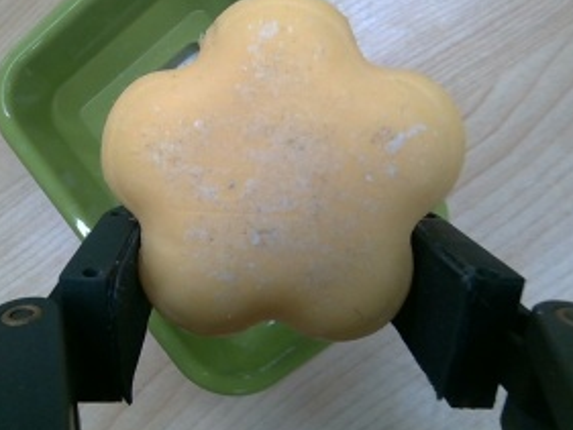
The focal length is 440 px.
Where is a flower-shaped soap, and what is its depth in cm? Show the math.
Location: (284, 147)
Edge pixels: (140, 80), (409, 282)
Apparent size = √((409 − 140)² + (282 − 80)²) = 336 px
True size ≈ 6.1 cm
Depth = focal length × true size ÷ apparent size = 440 × 6.1 ÷ 336 = 8.0 cm
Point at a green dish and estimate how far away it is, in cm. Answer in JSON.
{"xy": [119, 33], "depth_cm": 14.0}
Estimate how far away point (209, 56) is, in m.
0.08
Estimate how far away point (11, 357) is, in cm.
6.1
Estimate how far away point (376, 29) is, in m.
0.15
